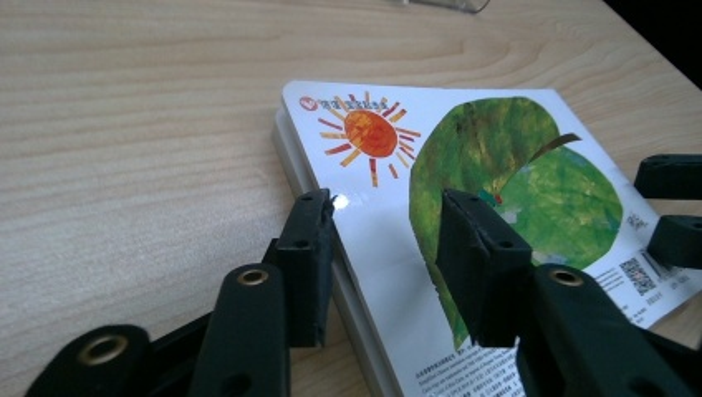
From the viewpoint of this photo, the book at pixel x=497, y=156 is 16.4 cm away.
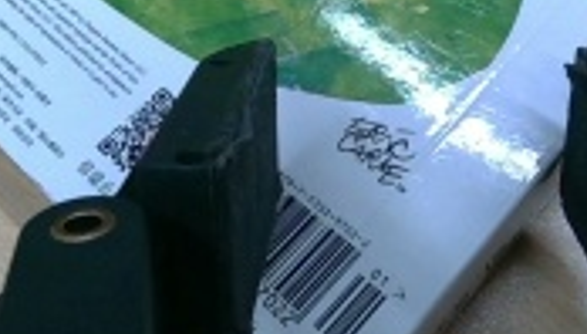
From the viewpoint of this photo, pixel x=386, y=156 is 9.7 cm away.
